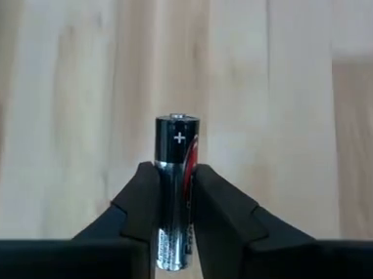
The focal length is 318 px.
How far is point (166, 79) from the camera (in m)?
0.25
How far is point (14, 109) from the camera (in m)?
0.28
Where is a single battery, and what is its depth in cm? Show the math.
Location: (178, 188)
Opposite edges: (171, 270), (178, 115)
Apparent size = sqrt((178 - 171)^2 + (270 - 115)^2) = 155 px
Real size: about 4.7 cm
Depth = focal length * real size / apparent size = 318 * 4.7 / 155 = 9.6 cm
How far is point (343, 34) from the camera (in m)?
0.22
